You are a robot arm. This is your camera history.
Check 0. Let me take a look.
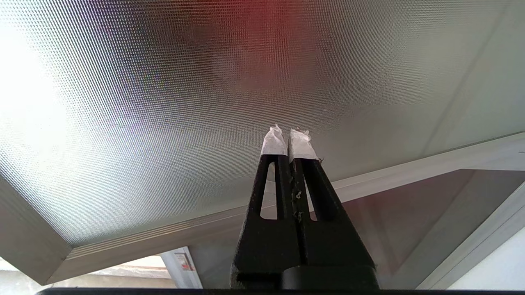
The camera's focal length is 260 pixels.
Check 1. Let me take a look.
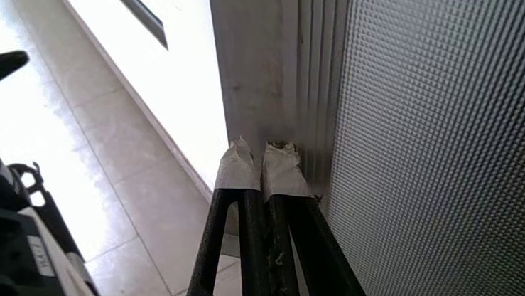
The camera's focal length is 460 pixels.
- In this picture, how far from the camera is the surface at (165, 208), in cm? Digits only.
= 173.8
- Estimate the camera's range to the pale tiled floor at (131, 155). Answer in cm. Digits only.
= 195.4
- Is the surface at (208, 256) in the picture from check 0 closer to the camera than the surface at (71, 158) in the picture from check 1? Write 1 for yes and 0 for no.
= 1
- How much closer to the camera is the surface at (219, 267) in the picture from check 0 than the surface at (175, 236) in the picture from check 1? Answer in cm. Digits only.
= 101.5
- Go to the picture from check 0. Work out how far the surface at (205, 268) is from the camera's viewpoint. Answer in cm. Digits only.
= 62.8
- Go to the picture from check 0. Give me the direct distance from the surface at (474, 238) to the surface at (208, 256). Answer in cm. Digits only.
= 53.8
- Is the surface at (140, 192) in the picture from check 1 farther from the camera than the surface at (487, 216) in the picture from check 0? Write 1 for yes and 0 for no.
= 1
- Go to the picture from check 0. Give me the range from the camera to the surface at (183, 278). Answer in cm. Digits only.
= 66.3
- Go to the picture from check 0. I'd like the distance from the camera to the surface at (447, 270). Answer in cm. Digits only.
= 58.6
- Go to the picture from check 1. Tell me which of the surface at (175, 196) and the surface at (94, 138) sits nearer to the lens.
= surface at (175, 196)
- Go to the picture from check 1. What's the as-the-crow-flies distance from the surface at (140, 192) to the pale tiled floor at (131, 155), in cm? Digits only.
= 21.8
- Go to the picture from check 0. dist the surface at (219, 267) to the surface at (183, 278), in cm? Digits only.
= 10.8
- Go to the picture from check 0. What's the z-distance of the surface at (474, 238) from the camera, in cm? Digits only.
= 50.1
